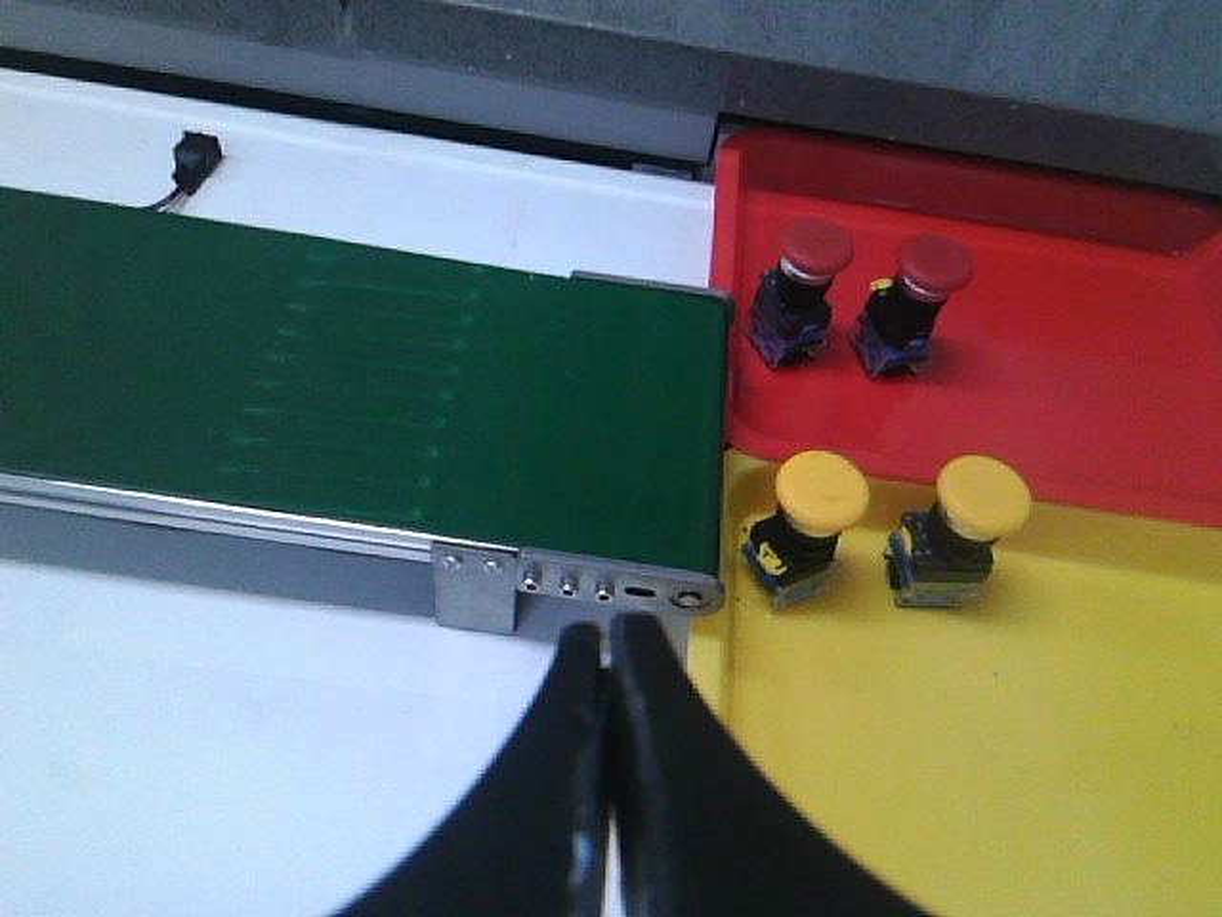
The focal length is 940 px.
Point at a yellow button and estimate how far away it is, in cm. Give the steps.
Location: (821, 486)
Endpoints: (802, 453), (841, 530)
Size in the image = √((841 - 802)² + (530 - 453)²) = 86 px
Actual size ≈ 3.6 cm
Distance = focal length × actual size / size in the image = 940 × 3.6 / 86 = 39.3 cm
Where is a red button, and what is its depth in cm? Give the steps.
Location: (816, 247)
Endpoints: (781, 247), (852, 247)
Size in the image = 852 - 781 = 71 px
Actual size ≈ 3.6 cm
Distance = focal length × actual size / size in the image = 940 × 3.6 / 71 = 47.7 cm
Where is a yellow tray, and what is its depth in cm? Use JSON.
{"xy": [1012, 753], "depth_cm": 39.8}
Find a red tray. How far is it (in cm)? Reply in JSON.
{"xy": [1075, 367], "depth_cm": 53.8}
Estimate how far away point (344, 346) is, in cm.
40.8
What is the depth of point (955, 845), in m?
0.374
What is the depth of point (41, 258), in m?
0.420
